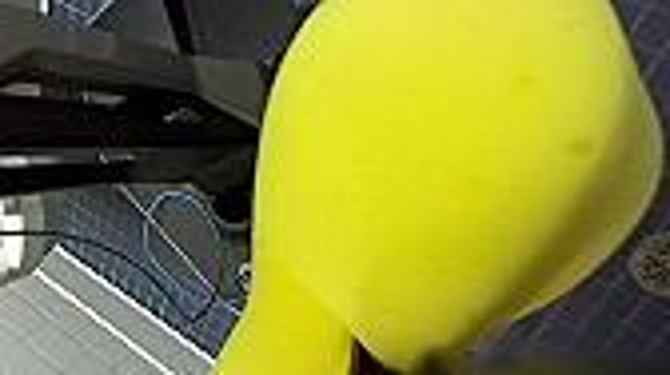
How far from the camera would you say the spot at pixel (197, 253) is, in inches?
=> 21 in.
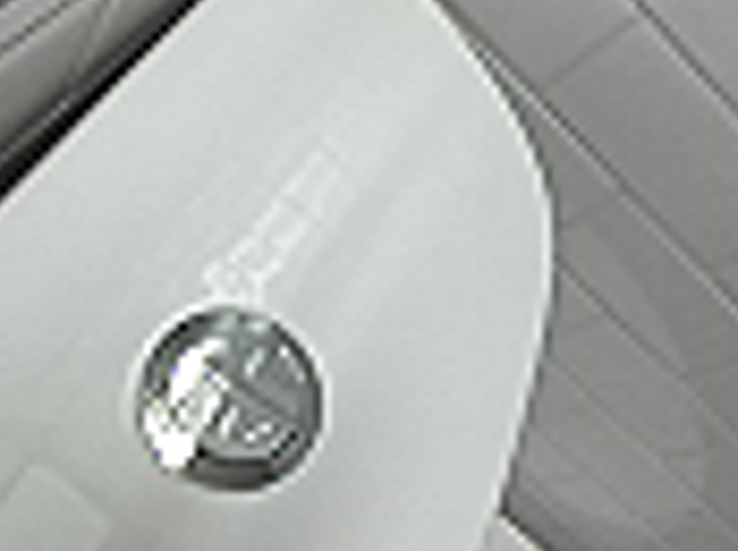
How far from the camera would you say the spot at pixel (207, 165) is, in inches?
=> 10 in.
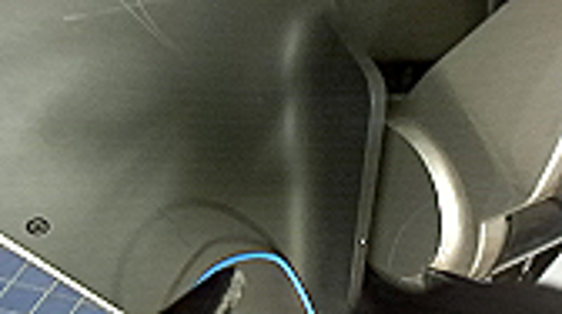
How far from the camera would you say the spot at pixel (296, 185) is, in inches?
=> 8 in.
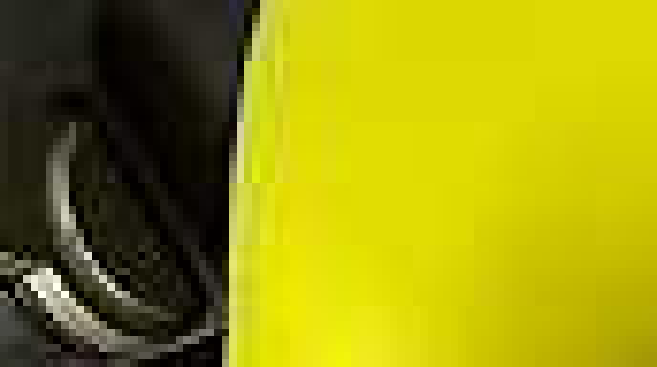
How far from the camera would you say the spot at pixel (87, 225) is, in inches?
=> 12 in.
